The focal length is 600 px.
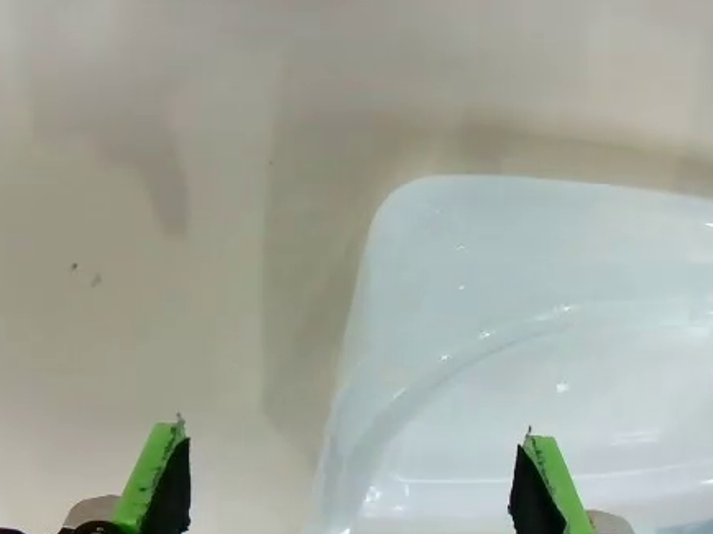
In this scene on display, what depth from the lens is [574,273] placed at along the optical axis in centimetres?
20.0

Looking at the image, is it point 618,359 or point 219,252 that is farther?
point 618,359

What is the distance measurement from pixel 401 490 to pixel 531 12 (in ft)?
0.639

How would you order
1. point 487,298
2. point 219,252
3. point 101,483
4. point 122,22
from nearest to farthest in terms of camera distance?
point 122,22 → point 219,252 → point 487,298 → point 101,483

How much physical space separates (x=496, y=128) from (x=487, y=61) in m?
0.021

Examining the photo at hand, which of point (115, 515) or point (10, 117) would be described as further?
point (10, 117)

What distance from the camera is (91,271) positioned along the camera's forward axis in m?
0.177

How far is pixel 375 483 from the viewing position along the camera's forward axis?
241mm

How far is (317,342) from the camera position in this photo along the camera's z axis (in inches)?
7.92

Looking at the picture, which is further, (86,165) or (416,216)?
(416,216)

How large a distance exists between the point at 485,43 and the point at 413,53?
21mm

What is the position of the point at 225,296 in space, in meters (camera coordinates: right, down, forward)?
(-0.042, 0.009, 0.188)

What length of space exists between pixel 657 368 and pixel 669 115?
0.363ft

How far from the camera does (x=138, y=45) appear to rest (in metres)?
0.146

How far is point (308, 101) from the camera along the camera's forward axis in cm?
16.0

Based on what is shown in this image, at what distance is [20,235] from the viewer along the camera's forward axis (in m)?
0.168

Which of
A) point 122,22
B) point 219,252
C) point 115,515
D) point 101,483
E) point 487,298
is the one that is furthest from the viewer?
point 101,483

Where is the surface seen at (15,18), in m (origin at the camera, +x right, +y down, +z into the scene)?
(-0.092, -0.070, 0.136)

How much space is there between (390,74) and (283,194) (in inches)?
1.83

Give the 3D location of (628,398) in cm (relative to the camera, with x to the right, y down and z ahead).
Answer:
(11.9, 5.5, 23.6)

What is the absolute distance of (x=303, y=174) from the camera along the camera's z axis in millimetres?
171

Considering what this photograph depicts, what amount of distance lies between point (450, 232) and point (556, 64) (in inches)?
2.42

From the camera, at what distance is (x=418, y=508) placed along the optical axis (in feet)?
0.834
